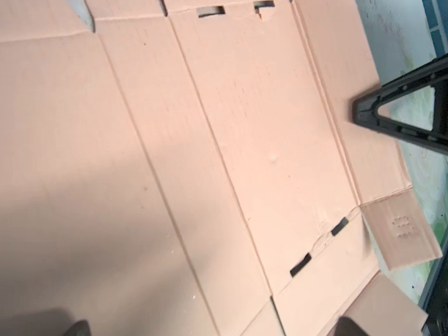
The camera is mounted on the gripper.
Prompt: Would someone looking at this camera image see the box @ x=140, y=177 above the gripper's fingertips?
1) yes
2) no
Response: 1)

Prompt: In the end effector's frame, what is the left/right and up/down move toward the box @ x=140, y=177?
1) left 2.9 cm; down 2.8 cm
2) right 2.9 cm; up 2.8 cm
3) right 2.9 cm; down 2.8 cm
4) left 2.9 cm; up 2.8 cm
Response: 4)

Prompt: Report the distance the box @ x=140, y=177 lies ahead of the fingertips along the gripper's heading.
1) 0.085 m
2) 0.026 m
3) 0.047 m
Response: 3)

